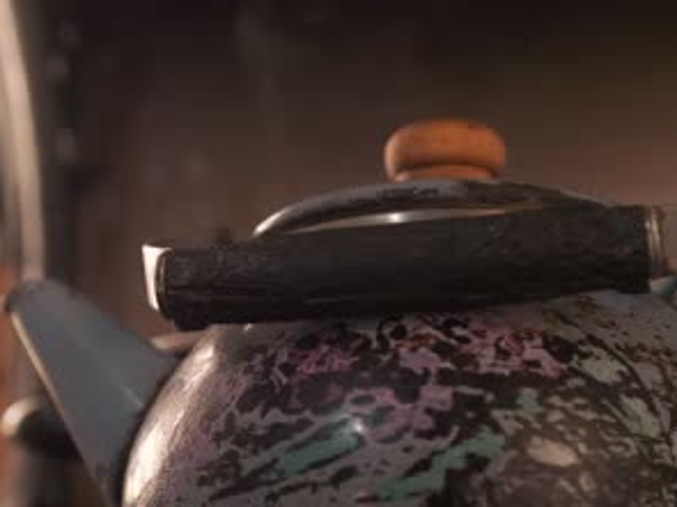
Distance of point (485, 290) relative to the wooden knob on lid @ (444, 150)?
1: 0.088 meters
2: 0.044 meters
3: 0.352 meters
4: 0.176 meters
1
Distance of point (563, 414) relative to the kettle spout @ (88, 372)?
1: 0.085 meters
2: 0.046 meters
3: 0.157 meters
3
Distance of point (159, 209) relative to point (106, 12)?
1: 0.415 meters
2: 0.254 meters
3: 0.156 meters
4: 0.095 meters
4
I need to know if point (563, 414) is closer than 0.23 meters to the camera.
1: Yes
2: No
2
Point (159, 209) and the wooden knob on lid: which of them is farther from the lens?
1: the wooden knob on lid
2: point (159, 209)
2
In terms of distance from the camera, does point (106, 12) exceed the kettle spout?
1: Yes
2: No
1
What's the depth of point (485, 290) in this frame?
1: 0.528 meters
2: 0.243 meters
1
